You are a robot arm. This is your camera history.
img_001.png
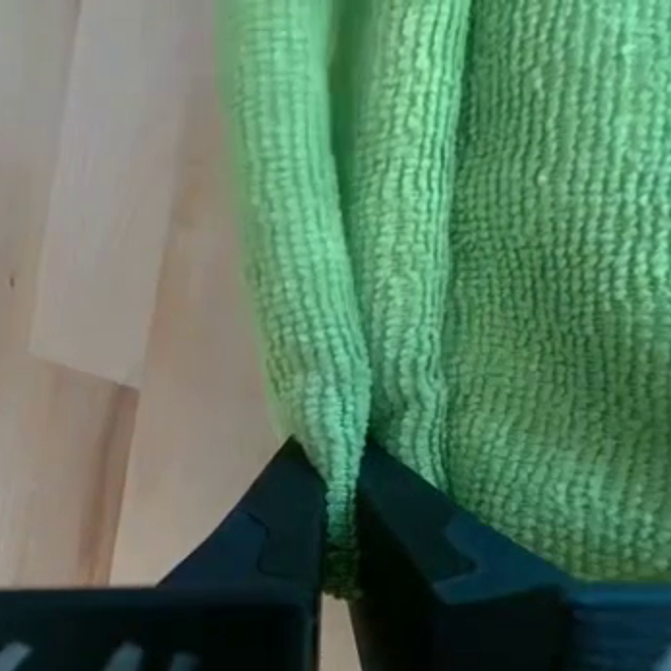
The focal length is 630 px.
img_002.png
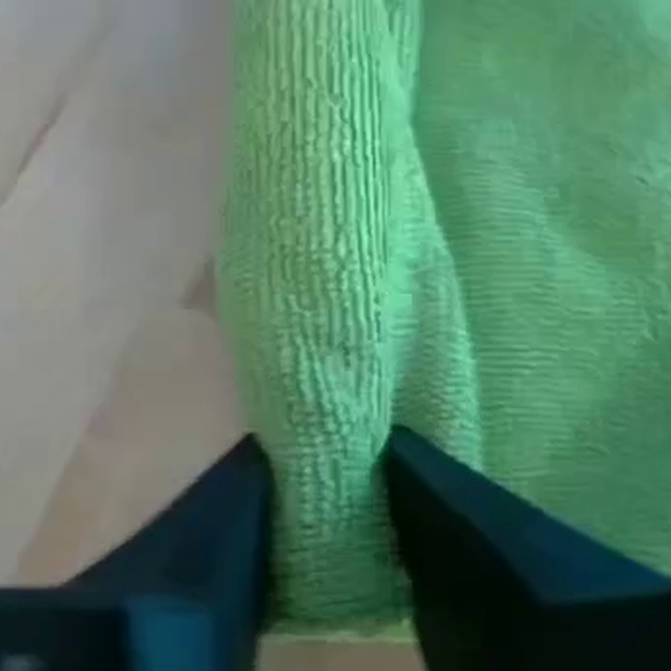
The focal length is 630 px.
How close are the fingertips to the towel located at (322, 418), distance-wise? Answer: around 0.6 in
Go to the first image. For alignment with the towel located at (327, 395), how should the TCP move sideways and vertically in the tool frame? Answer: 0.1 in to the left / 0.7 in up
